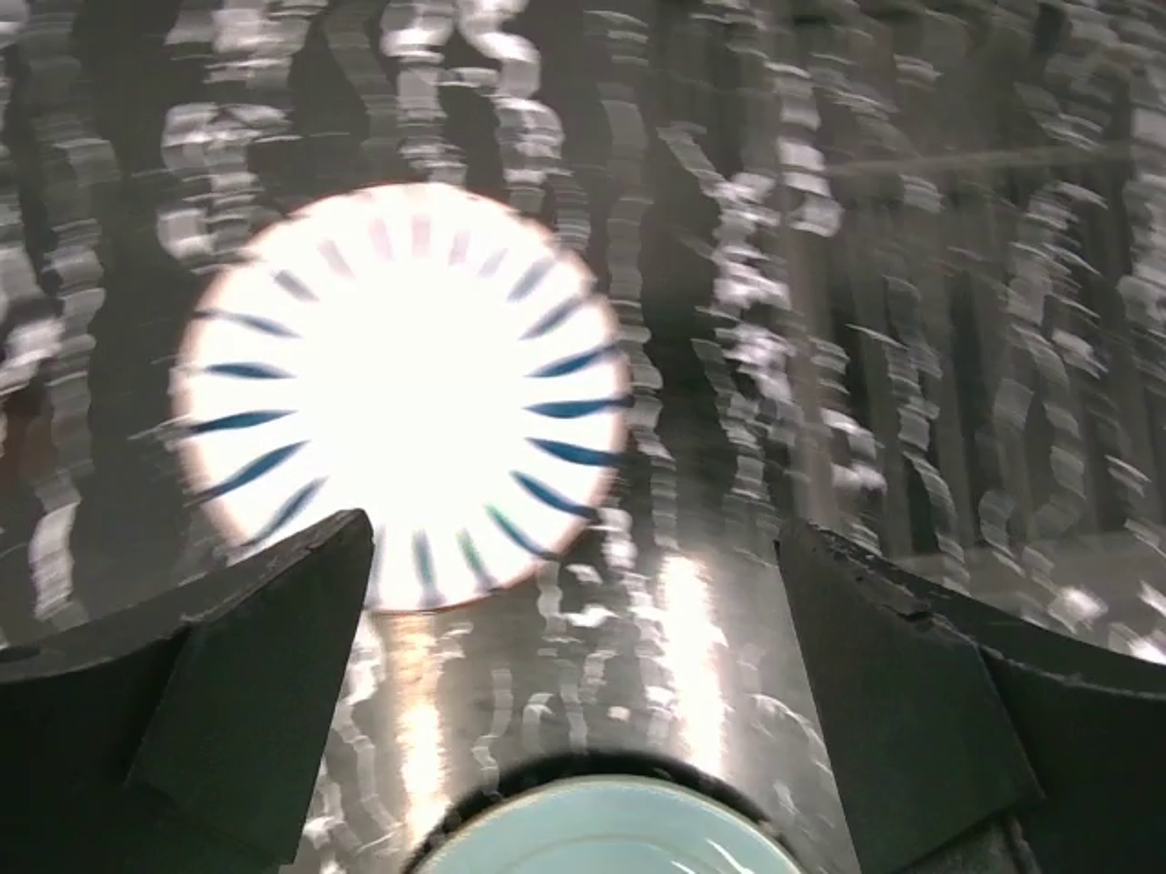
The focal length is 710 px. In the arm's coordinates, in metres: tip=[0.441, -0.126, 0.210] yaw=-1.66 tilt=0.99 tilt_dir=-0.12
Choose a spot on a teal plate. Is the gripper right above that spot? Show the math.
Teal plate: at (585, 823)
Where the gripper would land: (563, 531)
Error right in the image ~ 0.012 m
Error up in the image ~ -0.135 m
Image right, in the arm's axes = (cos(yaw), sin(yaw)) = (cos(-1.66), sin(-1.66)) = (-0.089, -0.996)
Image up, in the arm's axes = (-sin(yaw), cos(yaw)) = (0.996, -0.089)
Move = error right * image right + error up * image up = 0.012 * (-0.089, -0.996) + (-0.135) * (0.996, -0.089) = (-0.136, 0.000) m
Target = tip + move = (0.441, -0.126) + (-0.136, 0.000) = (0.305, -0.126) m
Length of the move = sqrt((-0.136)**2 + 0.000**2) = 0.136 m
Lined up (within 0.02 m)? 0.136 >= 0.02, so no
